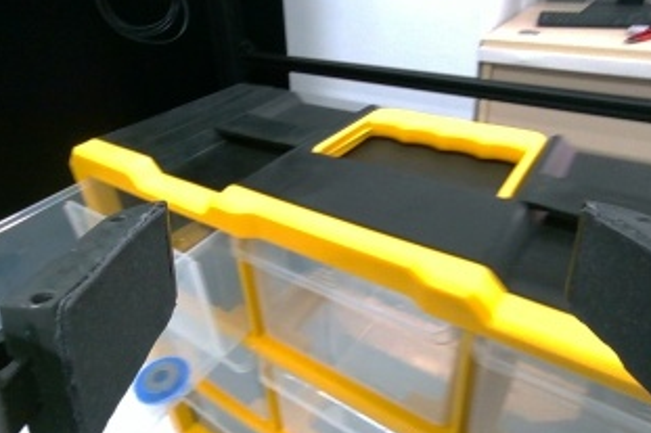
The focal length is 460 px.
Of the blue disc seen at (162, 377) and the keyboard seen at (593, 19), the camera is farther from the keyboard.
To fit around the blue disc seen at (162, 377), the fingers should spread 1 inch.
